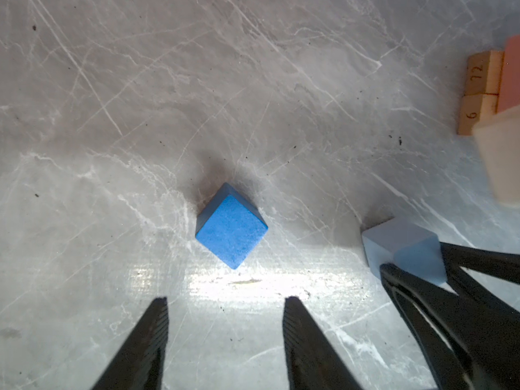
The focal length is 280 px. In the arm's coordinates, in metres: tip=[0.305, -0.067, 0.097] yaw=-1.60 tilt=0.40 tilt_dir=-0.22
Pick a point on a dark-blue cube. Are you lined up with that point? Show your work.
Dark-blue cube: at (231, 228)
Spot straight below the gripper: (215, 247)
Offset right in the image ≈ 0.009 m
Offset up in the image ≈ 0.010 m
Image right, in the arm's axes = (cos(yaw), sin(yaw)) = (cos(-1.60), sin(-1.60)) = (-0.029, -1.000)
Image up, in the arm's axes = (-sin(yaw), cos(yaw)) = (1.000, -0.029)
Move = offset right * image right + offset up * image up = 0.009 * (-0.029, -1.000) + 0.010 * (1.000, -0.029) = (0.010, -0.009) m
Goal = tip + move = (0.305, -0.067) + (0.010, -0.009) = (0.315, -0.076) m
Length of the move = sqrt(0.010^2 + (-0.009)^2) = 0.013 m
Lined up (within 0.02 m)? 0.013 < 0.02, so yes
